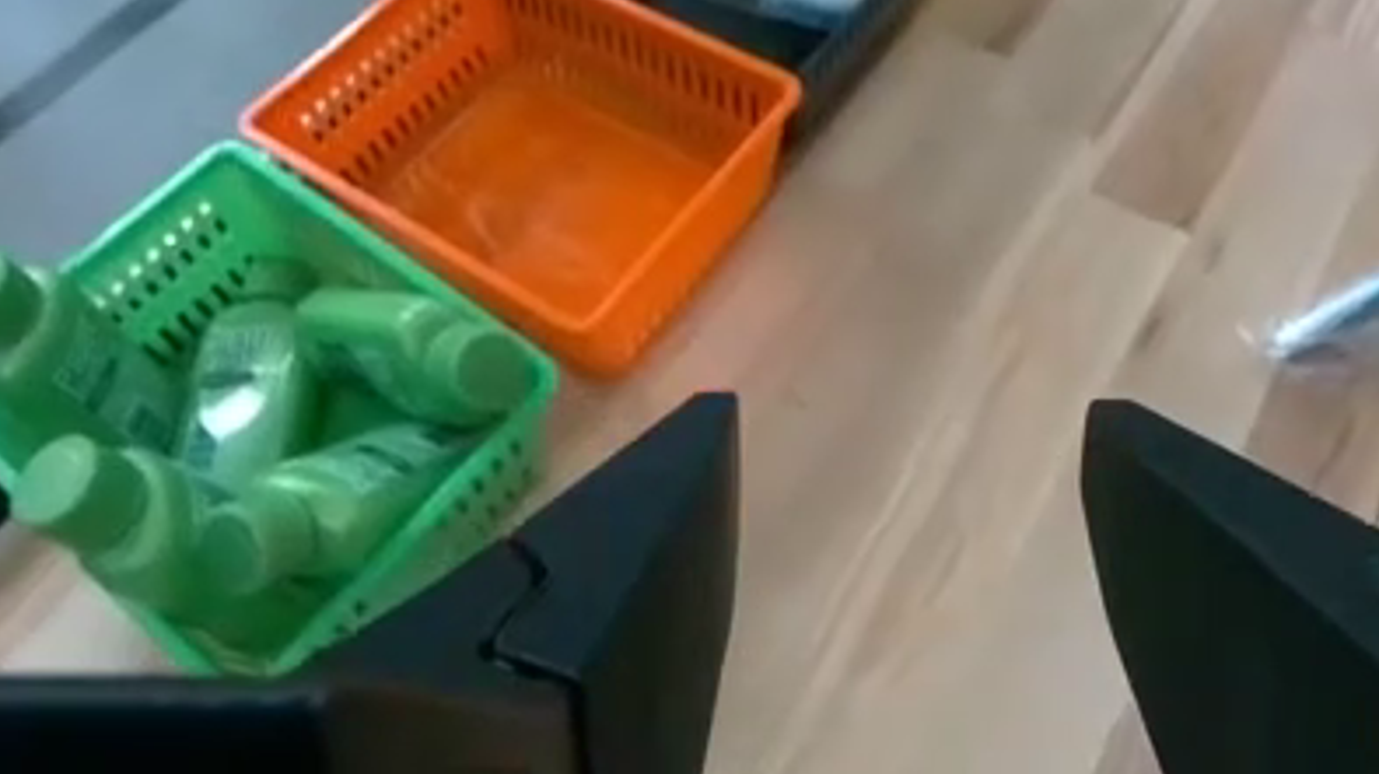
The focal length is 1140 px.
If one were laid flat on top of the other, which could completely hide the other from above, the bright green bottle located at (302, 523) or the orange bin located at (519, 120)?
The orange bin.
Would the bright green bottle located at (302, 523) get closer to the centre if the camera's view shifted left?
Yes.
